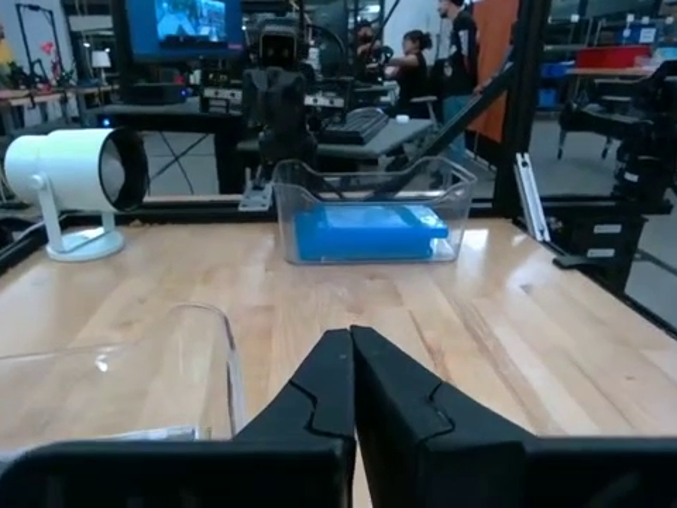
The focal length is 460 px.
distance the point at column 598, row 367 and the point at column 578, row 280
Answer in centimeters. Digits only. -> 19.6
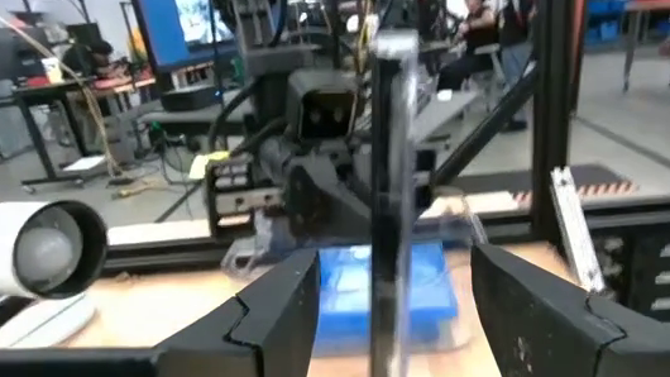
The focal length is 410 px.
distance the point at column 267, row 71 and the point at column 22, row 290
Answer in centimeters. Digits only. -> 36.0
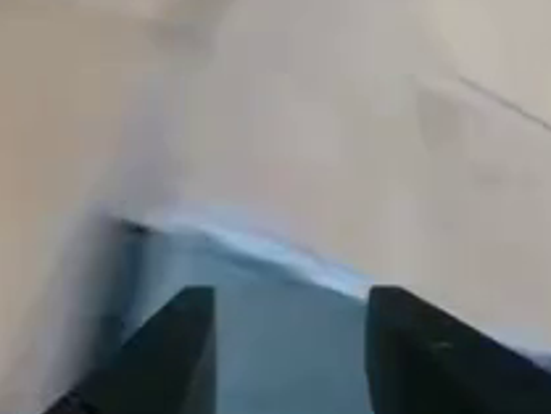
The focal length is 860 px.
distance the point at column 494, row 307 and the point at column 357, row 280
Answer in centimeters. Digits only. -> 5.4
